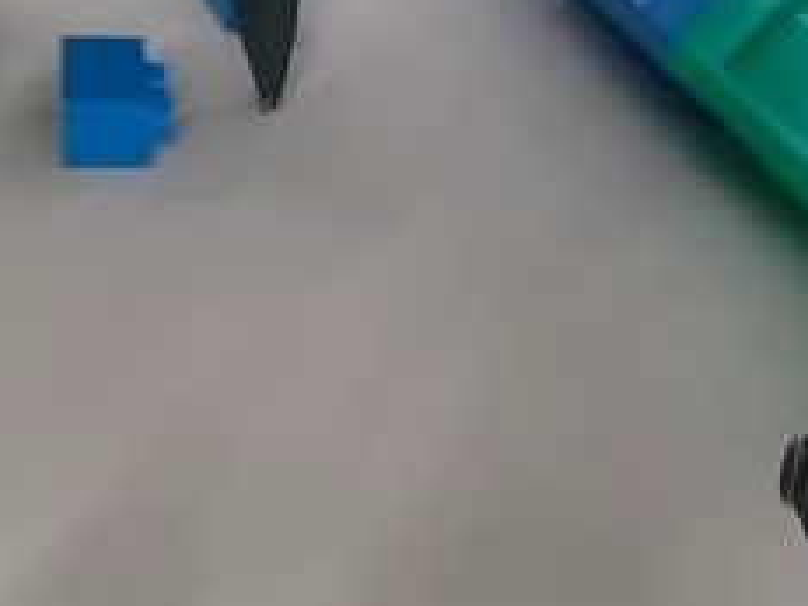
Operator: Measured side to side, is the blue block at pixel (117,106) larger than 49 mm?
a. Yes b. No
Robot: b
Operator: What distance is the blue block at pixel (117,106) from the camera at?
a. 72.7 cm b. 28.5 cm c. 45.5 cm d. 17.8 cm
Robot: b
